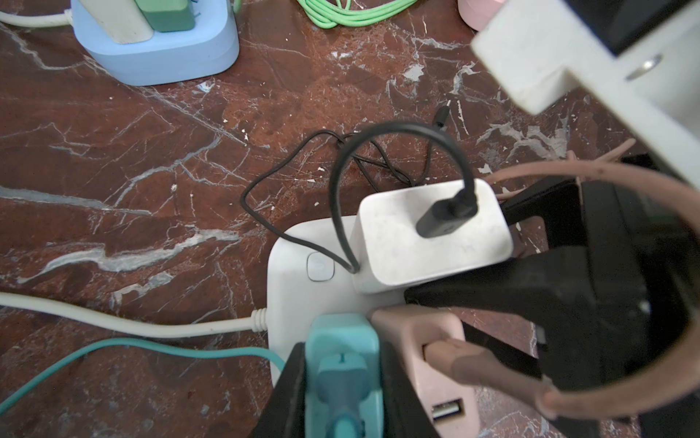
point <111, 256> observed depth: 156 mm
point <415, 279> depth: 85 mm
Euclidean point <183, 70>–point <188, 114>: 29 mm
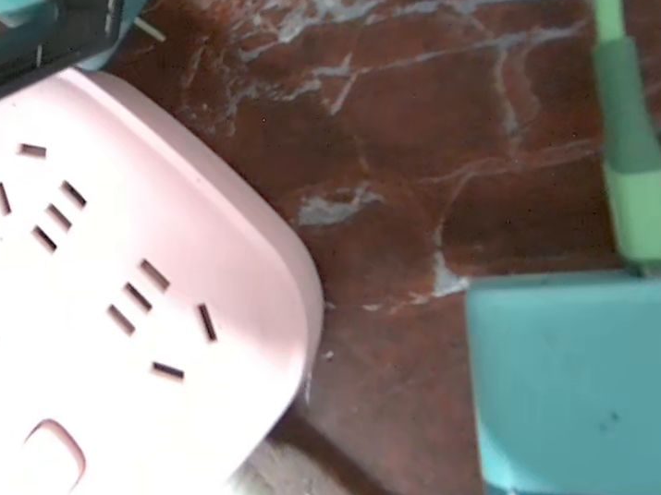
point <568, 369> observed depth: 127 mm
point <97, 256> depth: 130 mm
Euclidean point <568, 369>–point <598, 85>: 48 mm
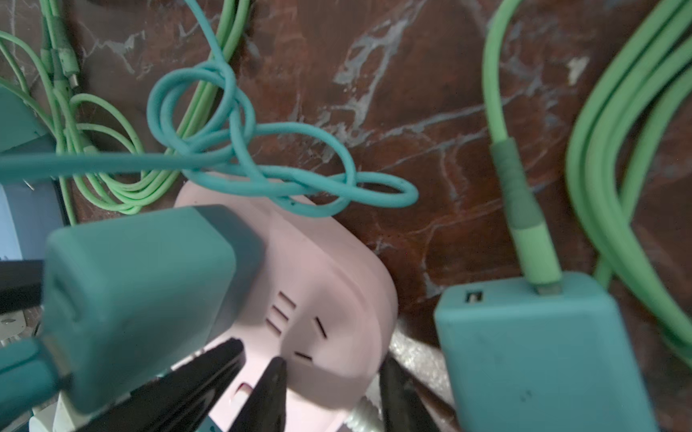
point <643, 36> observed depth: 70 mm
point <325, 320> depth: 87 mm
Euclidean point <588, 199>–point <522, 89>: 34 mm
